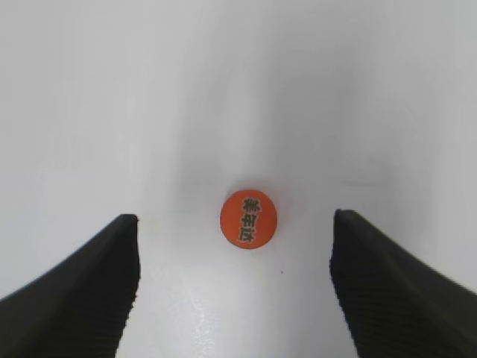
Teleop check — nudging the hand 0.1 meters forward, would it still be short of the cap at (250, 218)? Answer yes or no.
no
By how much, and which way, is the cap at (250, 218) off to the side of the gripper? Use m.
Something like 0.007 meters to the right.
